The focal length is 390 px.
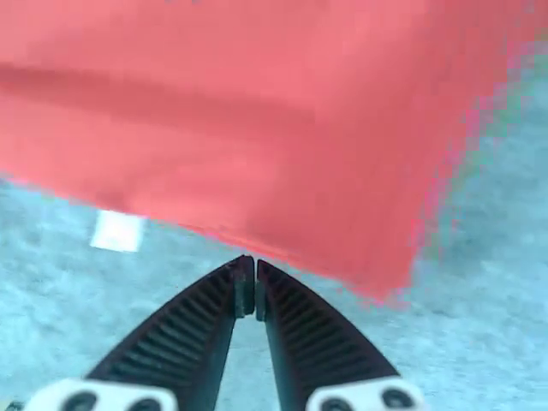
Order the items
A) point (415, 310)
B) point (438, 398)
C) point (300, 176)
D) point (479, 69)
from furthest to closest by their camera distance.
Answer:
point (438, 398)
point (415, 310)
point (300, 176)
point (479, 69)

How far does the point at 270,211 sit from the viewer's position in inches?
5.56

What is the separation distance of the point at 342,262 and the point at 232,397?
4.33 inches

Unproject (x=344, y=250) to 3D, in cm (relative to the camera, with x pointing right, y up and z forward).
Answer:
(2.4, -1.7, 14.7)

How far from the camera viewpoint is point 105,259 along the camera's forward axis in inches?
6.40

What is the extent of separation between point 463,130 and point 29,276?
0.185m

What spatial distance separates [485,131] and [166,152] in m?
0.103

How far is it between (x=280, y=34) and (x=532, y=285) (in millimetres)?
127

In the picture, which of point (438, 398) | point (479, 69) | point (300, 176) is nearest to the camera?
point (479, 69)

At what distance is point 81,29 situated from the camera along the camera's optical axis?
0.116 m

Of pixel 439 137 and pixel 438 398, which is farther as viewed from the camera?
pixel 438 398

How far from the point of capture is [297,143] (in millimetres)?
127

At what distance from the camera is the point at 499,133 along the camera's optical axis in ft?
0.381

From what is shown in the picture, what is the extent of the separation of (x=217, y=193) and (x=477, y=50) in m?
0.092

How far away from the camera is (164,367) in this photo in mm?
83

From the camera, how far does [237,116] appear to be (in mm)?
125

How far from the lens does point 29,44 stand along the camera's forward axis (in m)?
0.120

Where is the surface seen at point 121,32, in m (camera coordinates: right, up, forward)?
(-0.048, 0.052, 0.115)

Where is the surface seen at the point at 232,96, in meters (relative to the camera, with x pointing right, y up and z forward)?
(-0.016, 0.034, 0.121)

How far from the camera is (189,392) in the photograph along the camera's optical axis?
77 mm

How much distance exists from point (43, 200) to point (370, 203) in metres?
0.124

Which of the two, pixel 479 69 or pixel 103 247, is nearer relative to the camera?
pixel 479 69

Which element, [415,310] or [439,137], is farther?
[415,310]
